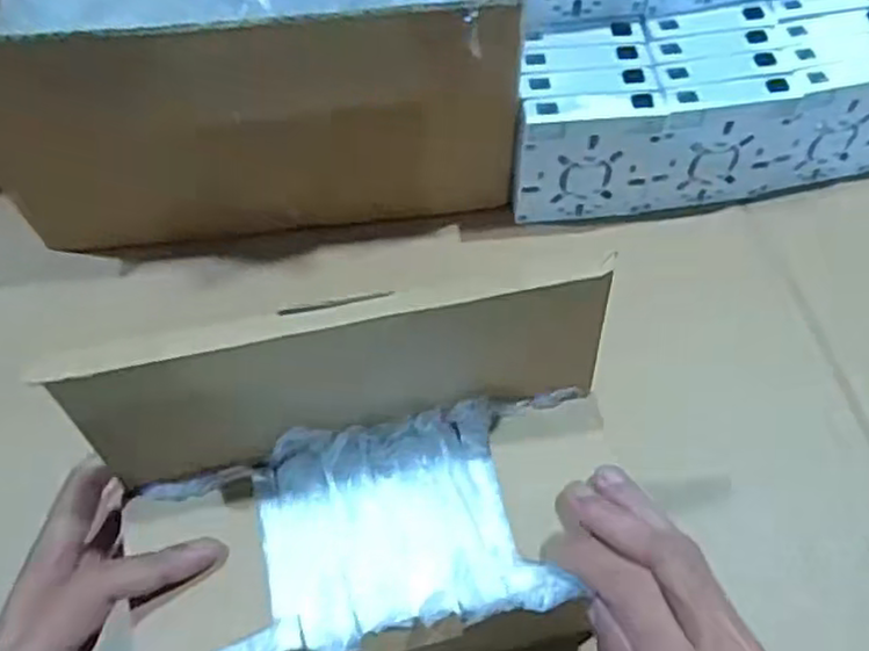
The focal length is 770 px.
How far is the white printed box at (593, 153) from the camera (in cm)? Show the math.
Endpoints: (517, 136), (658, 136)
True size ≈ 9.0 cm
Apparent size = 658 - 517 = 141 px
Depth = focal length × true size / apparent size = 770 × 9.0 / 141 = 49.1 cm
